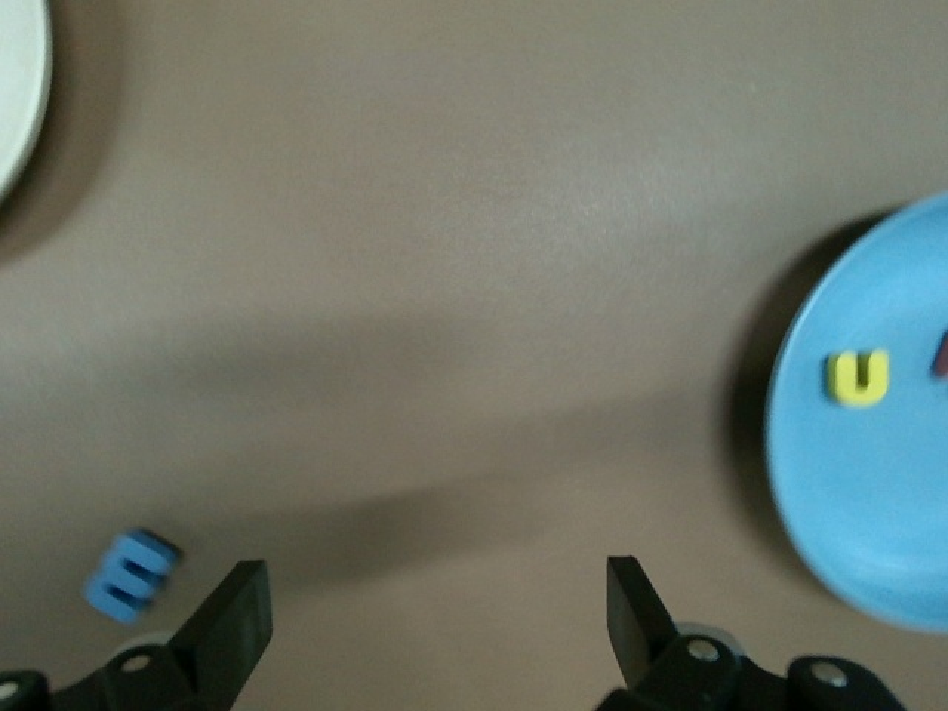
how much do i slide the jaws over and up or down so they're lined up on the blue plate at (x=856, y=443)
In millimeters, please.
Slide 189 millimetres right and 8 millimetres up.
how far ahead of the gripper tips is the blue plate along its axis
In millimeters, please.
101 millimetres forward.
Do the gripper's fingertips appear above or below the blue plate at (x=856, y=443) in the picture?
The gripper's fingertips appear below the blue plate at (x=856, y=443) in the picture.
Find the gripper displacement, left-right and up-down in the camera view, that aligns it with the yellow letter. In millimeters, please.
186 millimetres right and 39 millimetres up, roughly.
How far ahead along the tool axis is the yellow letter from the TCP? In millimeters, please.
100 millimetres ahead.
